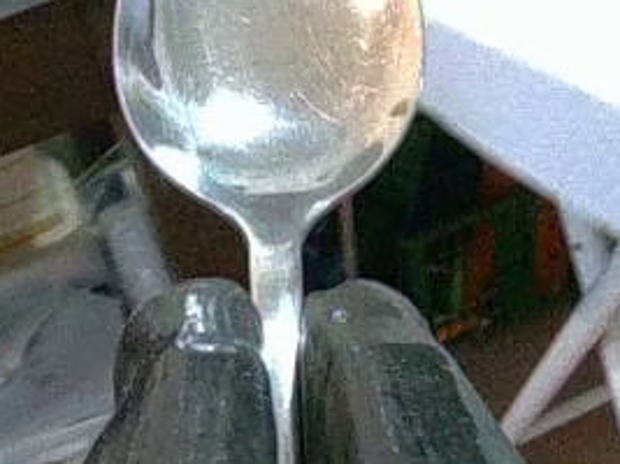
Q1. Camera distance of pixel (x=340, y=52)?
A1. 4.6 inches

Q2. Pixel (x=428, y=430) to the shiny silver spoon at pixel (x=268, y=15), how far?
A2. 2.5 inches

Q3. depth from camera for the shiny silver spoon at pixel (x=268, y=15)
A3. 4.6 inches

Q4. Is distance camera to pixel (x=52, y=460) smaller than 50 inches?
A4. yes

Q5. Given pixel (x=224, y=15) and pixel (x=354, y=453), return the one closer to the camera.
A5. pixel (x=354, y=453)

Q6. Need depth of pixel (x=467, y=395) from the camera.
A6. 3.0 inches

